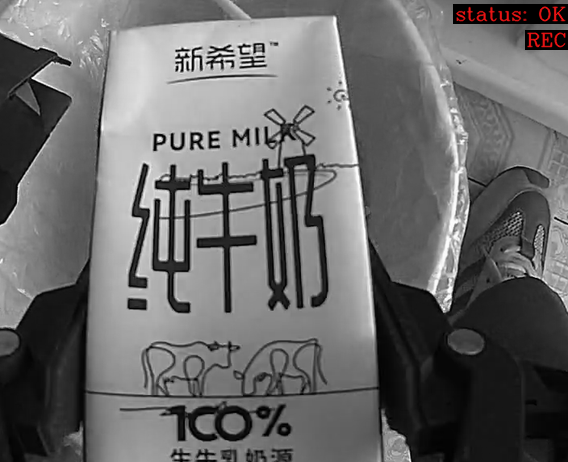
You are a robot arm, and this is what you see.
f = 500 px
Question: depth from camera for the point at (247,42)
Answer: about 102 mm

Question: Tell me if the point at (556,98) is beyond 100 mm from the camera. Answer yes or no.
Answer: yes

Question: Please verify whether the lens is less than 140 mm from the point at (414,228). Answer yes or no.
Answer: no

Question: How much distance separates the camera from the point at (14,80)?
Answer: about 135 mm

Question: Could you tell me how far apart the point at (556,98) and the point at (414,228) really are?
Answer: about 255 mm

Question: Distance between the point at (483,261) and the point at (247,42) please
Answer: about 356 mm

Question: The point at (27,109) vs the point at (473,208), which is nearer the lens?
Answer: the point at (27,109)

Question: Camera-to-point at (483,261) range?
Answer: about 402 mm

